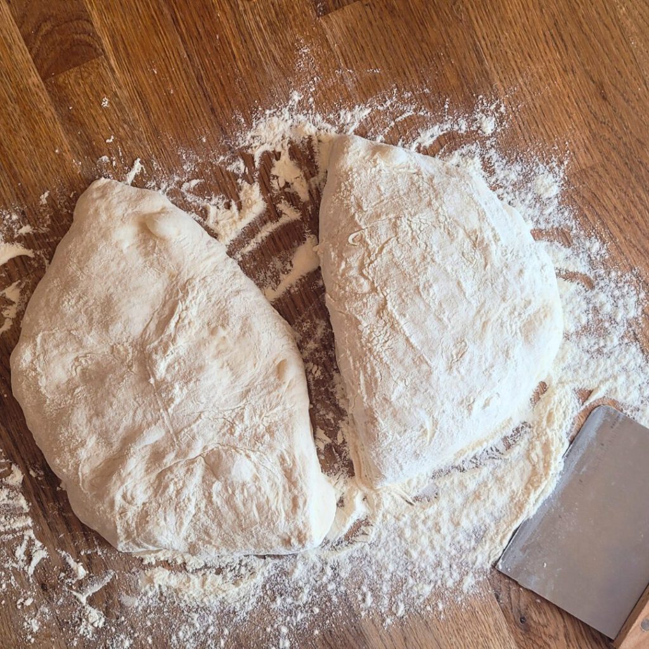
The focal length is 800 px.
Question: More than 50 cm wide: is that true of the dough seen at (167, 387)?
1: Yes 2: No
Answer: 2: No

Question: Please tell me how long the dough seen at (167, 387) is.
1: 15.8 cm 2: 28.0 cm 3: 8.9 cm 4: 49.6 cm
Answer: 2: 28.0 cm

